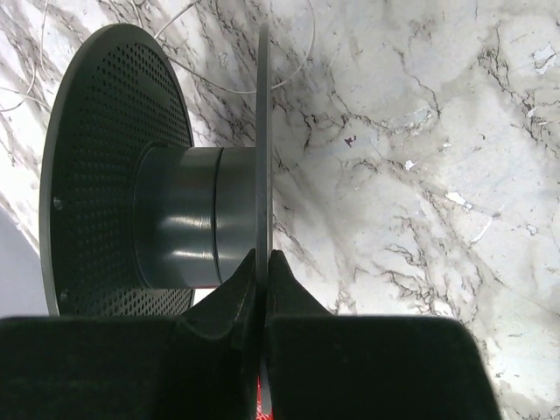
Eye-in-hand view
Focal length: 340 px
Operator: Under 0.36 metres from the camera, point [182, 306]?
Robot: Yes.
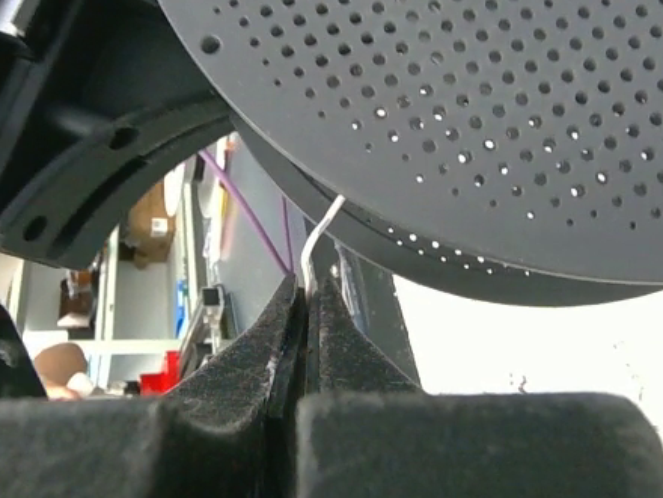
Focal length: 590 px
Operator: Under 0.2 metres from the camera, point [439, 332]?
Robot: No.
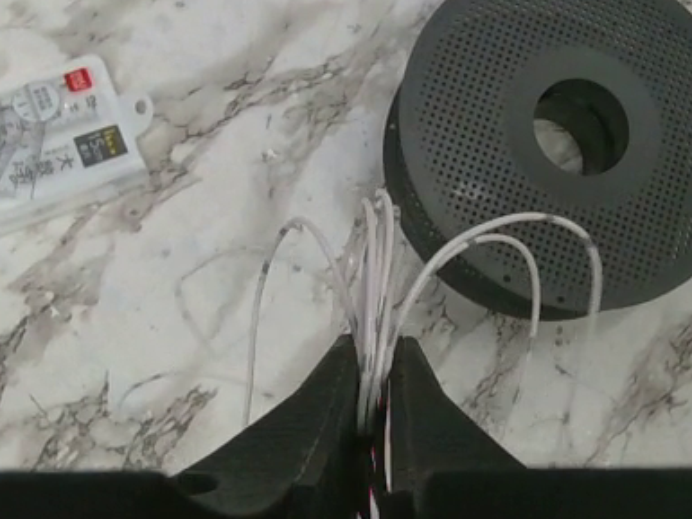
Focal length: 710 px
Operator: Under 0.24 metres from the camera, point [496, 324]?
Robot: No.
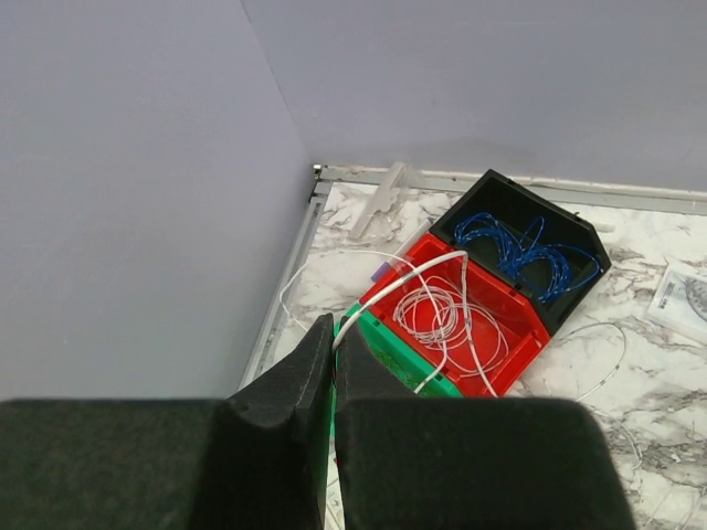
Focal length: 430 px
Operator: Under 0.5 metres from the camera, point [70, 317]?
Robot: Yes.
